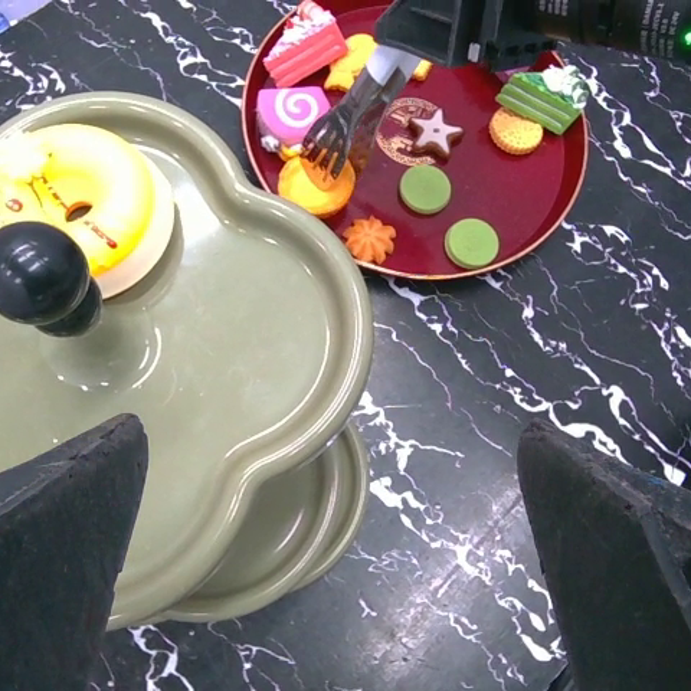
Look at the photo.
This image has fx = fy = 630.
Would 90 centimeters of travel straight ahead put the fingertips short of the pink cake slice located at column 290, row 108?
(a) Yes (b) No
(b)
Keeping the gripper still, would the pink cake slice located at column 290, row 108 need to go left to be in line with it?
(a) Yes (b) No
(b)
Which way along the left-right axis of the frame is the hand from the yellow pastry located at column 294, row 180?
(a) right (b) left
(a)
